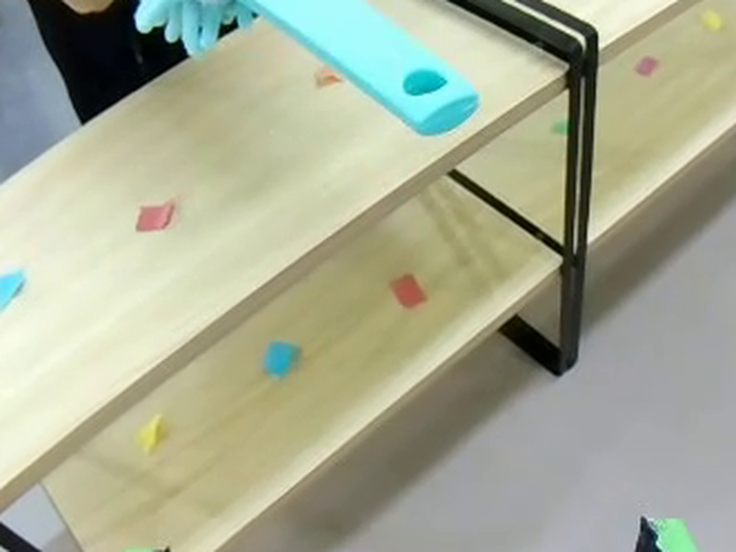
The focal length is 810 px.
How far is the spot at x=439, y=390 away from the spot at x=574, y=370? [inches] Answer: ~4.9 inches.
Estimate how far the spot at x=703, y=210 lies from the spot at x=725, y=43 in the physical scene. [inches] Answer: ~7.1 inches.
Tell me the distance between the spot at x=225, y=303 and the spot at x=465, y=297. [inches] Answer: ~9.6 inches.
